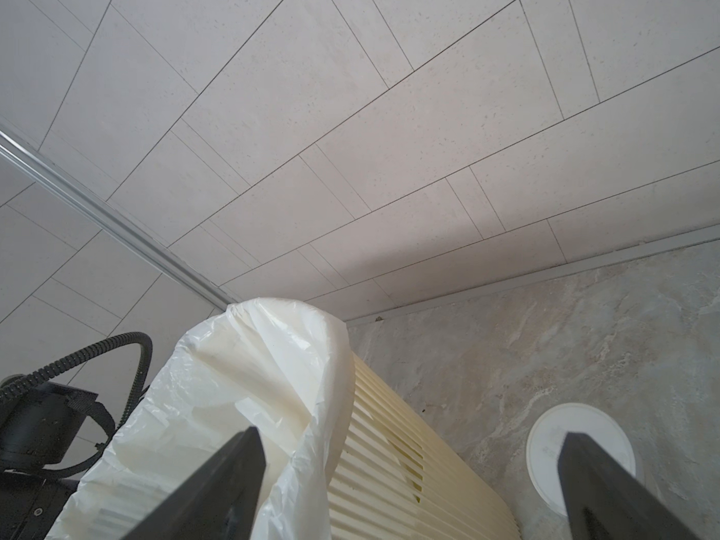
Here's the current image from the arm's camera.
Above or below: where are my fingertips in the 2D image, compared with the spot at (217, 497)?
In the 2D image, the fingertips are above the spot at (217, 497).
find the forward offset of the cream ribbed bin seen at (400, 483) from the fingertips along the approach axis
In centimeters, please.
Roughly 6.5 cm.
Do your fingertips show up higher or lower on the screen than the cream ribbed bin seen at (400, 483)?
The fingertips are higher in the image.
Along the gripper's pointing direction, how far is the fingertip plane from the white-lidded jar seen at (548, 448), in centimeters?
The white-lidded jar seen at (548, 448) is 8.6 cm ahead.
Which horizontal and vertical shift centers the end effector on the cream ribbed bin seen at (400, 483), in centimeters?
Move 0.7 cm to the left and 12.2 cm down.
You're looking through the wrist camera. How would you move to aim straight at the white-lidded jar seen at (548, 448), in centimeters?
Jog 9.0 cm to the right and 12.1 cm down.
